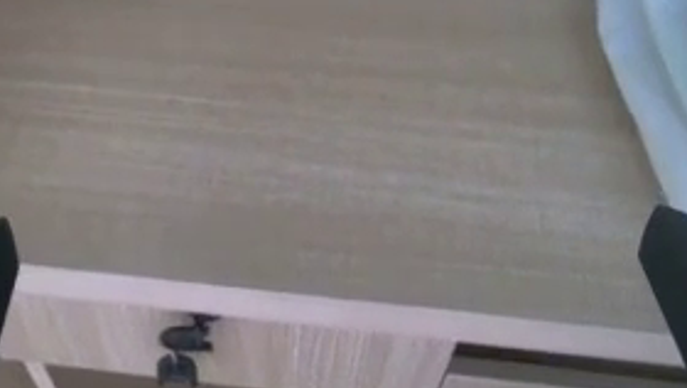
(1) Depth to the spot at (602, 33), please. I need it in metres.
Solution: 0.511 metres, roughly.
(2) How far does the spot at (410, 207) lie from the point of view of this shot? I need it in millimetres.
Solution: Roughly 445 millimetres.
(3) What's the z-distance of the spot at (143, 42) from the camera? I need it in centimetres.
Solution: Its depth is about 50.7 centimetres.
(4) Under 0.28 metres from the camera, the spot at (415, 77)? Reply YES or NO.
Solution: NO.
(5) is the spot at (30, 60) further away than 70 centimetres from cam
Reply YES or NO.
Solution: NO.
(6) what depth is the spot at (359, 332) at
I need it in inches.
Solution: 17.9 inches, roughly.
